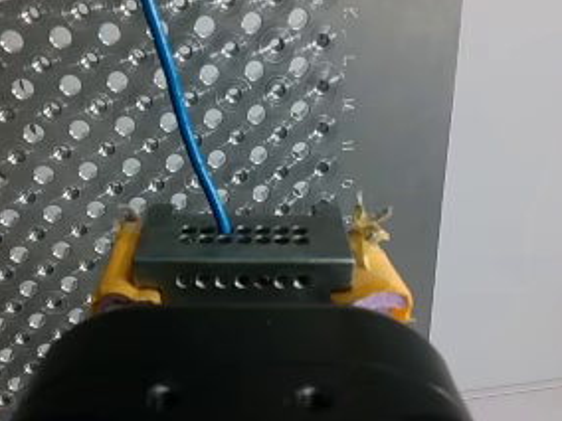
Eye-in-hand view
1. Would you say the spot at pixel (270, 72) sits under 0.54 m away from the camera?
Yes
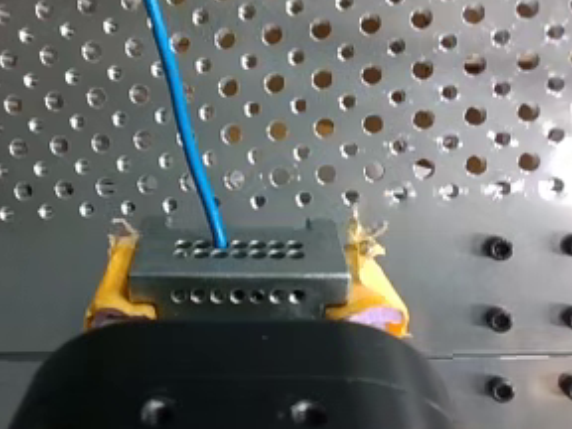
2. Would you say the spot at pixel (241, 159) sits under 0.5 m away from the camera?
Yes
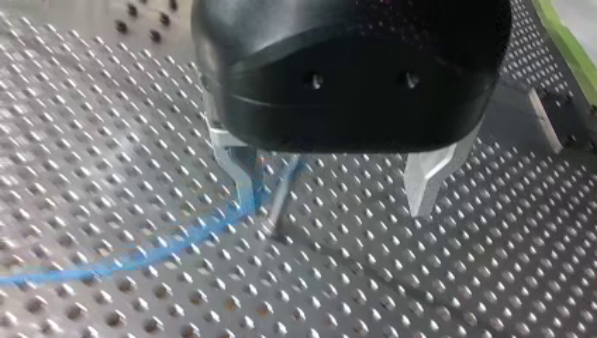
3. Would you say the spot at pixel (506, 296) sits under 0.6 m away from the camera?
Yes
